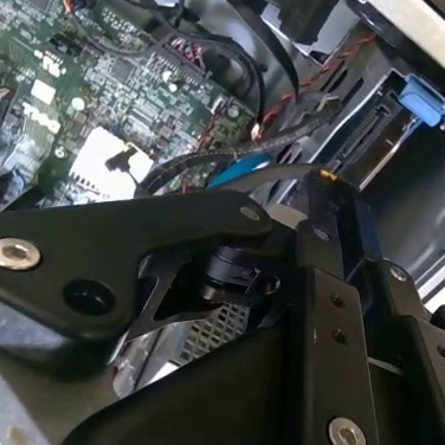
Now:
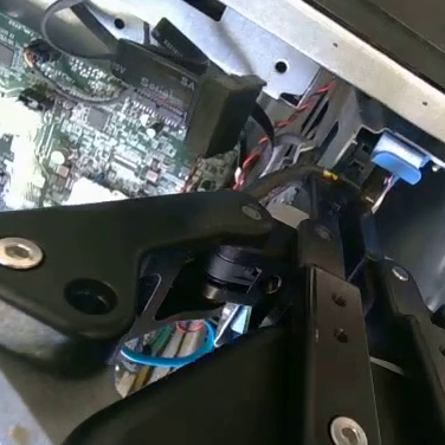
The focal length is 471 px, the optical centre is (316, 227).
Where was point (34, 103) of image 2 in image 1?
[64, 47]
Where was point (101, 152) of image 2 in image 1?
[120, 103]
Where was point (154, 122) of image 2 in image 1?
[176, 79]
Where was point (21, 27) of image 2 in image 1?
out of view
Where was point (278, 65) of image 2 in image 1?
hidden
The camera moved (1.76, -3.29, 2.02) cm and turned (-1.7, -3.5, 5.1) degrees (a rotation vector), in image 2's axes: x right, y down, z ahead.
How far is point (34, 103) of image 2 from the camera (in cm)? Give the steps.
Same point in image 1: (64, 47)
Lens distortion: small
Without the rotation = (64, 47) rotated by (1.7, 3.5, -5.1) degrees = (82, 58)
Parallax in x = 82 - 34 = 48 px
Pixels from centre = 82 - 316 = -234 px
Depth = (focal length * move right - pixels from centre * move ahead) / parallax = (471 * 1.76 - (-234) * 2.02) / 48 = (828.96 - (-472.68)) / 48 = 1301.64 / 48 = 27.1 cm
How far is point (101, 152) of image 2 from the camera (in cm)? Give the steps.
Same point in image 1: (120, 103)
Lens distortion: small
Without the rotation = (120, 103) rotated by (1.7, 3.5, -5.1) degrees = (141, 108)
Parallax in y = 108 - 152 = -44 px
Pixels from centre = 108 - 227 = -119 px
Depth = (focal length * move down - pixels from centre * move ahead) / parallax = (471 * (-3.29) - (-119) * 2.02) / (-44) = (-1549.59 - (-240.38)) / (-44) = -1309.21 / (-44) = 29.8 cm
